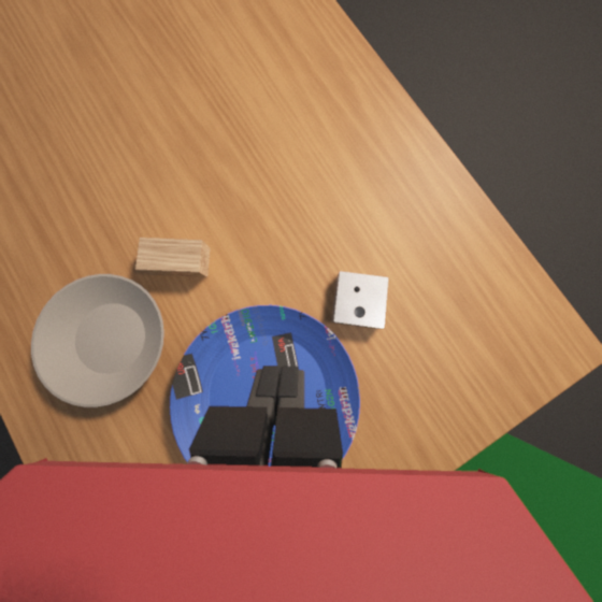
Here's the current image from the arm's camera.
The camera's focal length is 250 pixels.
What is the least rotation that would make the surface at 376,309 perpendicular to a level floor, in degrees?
90
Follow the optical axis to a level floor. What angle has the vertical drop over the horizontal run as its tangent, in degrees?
83
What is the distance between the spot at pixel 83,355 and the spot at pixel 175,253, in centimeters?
18.2
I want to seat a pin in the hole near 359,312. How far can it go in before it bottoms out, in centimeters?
1.9
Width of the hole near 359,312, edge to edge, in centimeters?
1.6
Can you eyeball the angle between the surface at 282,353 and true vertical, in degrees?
90
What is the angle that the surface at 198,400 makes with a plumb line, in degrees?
61
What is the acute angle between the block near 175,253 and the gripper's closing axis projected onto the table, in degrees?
1
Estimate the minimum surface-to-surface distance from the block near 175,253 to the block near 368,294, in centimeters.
17.7
